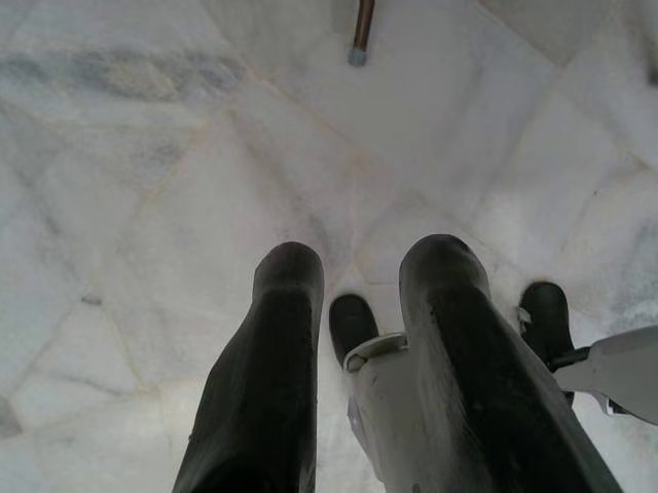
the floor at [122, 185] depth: 0.609 m.
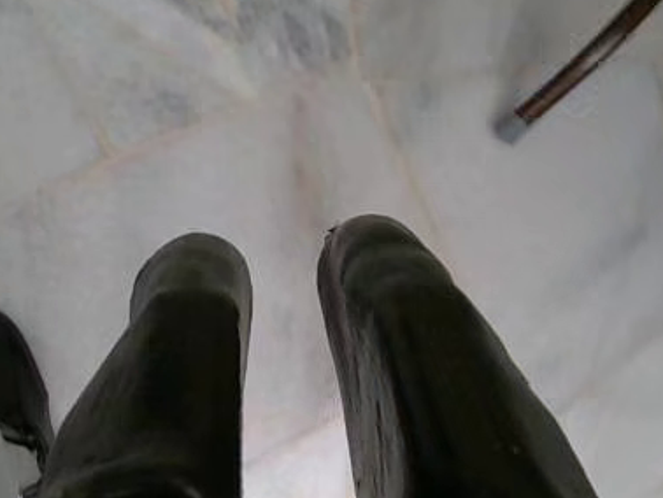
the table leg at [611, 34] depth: 0.645 m.
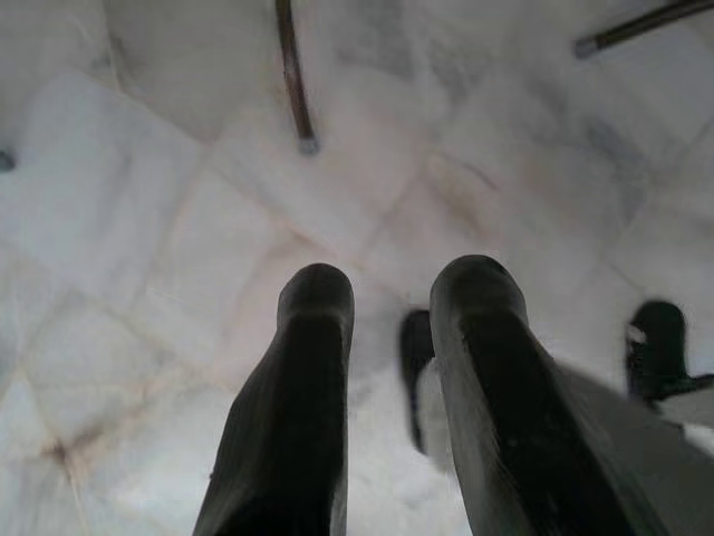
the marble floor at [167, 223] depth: 0.625 m.
